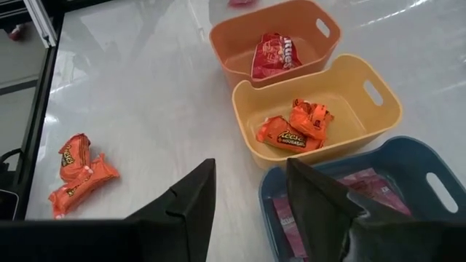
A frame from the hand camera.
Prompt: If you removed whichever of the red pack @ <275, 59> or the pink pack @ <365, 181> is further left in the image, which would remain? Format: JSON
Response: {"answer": "the pink pack"}

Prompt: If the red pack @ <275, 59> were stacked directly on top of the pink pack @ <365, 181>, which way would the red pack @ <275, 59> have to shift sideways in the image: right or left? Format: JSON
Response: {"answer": "right"}

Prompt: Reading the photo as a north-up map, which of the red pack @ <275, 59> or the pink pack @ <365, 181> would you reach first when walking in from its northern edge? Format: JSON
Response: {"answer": "the red pack"}

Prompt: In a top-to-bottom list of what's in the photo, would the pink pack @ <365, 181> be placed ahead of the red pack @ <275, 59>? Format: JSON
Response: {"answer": "no"}

